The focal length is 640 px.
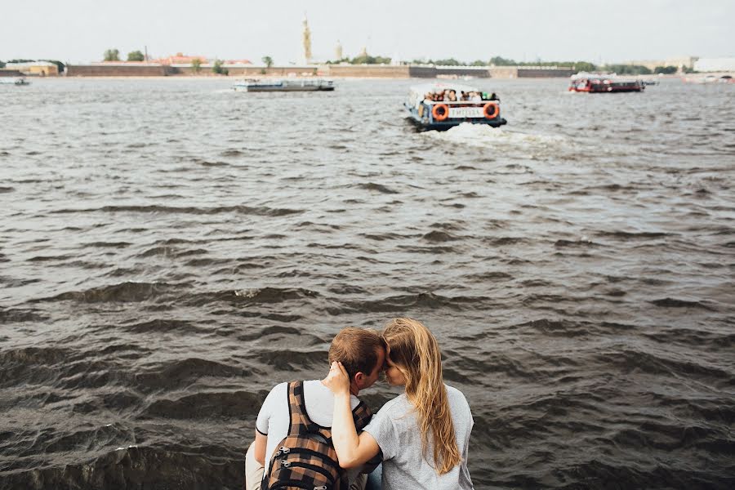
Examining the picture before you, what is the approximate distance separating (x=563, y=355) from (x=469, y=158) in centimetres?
1409

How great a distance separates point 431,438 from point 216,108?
4615cm

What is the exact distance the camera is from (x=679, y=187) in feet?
46.3

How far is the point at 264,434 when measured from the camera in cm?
274

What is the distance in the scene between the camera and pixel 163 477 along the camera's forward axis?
4180 mm

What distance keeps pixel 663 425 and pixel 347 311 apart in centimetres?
335

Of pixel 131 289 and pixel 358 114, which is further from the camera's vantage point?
pixel 358 114

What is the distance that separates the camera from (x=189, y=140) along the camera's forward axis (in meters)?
24.9

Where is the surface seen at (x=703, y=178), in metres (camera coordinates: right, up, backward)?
(8.11, 1.61, -15.38)

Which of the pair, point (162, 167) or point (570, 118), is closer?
point (162, 167)

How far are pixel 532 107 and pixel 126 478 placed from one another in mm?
47205

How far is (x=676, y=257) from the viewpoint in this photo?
8812 mm

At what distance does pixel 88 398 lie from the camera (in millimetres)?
5109

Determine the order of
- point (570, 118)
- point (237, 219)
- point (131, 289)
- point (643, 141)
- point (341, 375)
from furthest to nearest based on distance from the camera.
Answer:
1. point (570, 118)
2. point (643, 141)
3. point (237, 219)
4. point (131, 289)
5. point (341, 375)

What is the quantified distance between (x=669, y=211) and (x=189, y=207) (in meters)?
8.96

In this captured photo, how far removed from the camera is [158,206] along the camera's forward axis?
40.2ft

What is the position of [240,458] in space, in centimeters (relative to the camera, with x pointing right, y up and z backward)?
(-87, -146, -436)

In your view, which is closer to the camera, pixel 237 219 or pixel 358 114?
pixel 237 219

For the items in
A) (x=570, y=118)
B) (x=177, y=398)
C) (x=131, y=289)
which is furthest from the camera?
(x=570, y=118)

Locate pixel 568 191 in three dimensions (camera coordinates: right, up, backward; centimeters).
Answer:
(430, 114, -1362)

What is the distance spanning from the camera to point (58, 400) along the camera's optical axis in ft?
16.6

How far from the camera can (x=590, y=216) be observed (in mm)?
11352

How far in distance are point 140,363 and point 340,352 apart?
3.83 m
